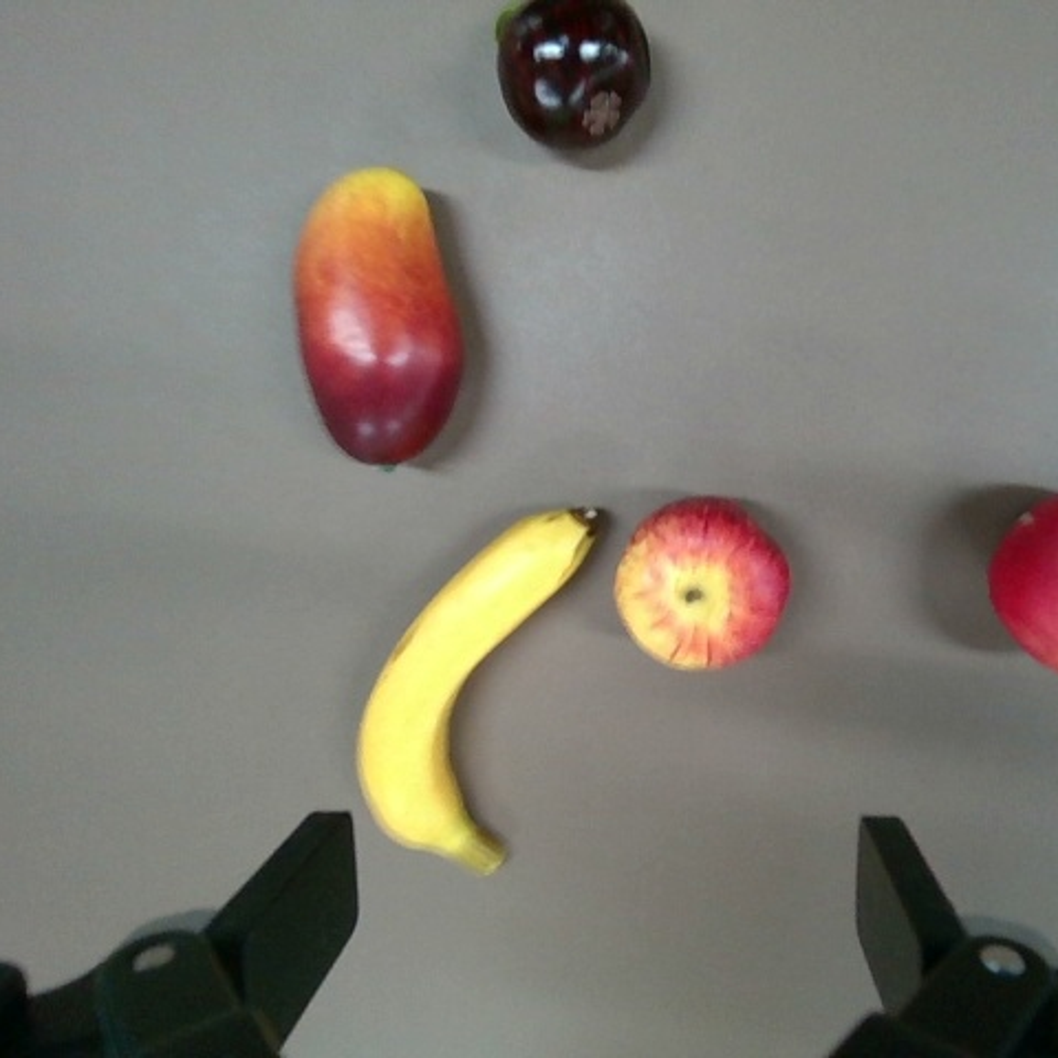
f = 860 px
Q1. What's the depth of the apple at (704, 574) in this frame?
A1. About 33.9 centimetres

Q2. Tell me if the apple at (704, 574) is wider than 3 centimetres.
A2. Yes

Q3. So how far away from us is the banana at (411, 783) in this picture?
A3. About 39.8 centimetres

Q4. Along the viewing direction, how far away is the glossy dark-maroon fruit at (576, 67)?
A4. About 32.3 centimetres

